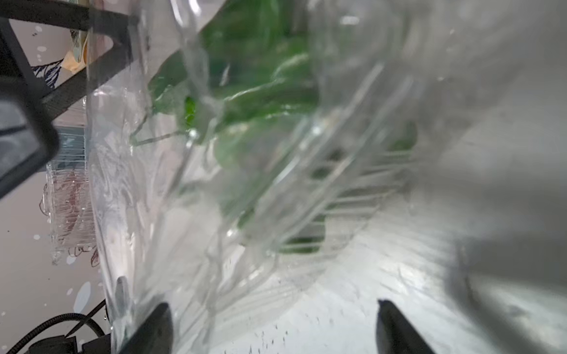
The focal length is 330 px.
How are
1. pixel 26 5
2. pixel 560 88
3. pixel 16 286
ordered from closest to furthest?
pixel 560 88 < pixel 26 5 < pixel 16 286

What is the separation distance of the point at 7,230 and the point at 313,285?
771 millimetres

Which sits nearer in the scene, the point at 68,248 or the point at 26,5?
the point at 26,5

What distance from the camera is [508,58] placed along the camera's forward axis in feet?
0.252

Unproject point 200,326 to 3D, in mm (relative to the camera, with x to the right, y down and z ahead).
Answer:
(-51, 83, 211)

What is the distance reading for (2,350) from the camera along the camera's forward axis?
2.308 ft

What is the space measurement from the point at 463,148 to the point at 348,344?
0.298ft

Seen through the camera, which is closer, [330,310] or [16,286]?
[330,310]

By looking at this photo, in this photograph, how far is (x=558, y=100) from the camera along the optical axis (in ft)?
0.236

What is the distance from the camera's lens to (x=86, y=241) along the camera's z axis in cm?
75.6

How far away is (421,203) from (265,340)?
0.133 m

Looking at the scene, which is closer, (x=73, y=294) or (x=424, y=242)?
(x=424, y=242)

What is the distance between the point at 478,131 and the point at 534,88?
0.016 meters

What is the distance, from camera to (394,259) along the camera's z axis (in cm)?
11.9

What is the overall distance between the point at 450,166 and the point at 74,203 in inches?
32.04

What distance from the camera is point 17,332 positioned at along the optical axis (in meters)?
0.713

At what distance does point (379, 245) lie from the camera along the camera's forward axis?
0.402 feet

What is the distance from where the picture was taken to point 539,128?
3.00 inches

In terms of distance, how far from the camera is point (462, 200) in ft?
0.314

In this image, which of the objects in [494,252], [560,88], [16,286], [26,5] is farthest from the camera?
[16,286]

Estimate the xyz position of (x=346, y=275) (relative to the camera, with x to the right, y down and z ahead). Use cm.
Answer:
(2.5, 3.5, 13.8)

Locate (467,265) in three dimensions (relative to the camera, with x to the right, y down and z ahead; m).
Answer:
(0.052, 0.022, 0.099)

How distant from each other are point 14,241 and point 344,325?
0.789m
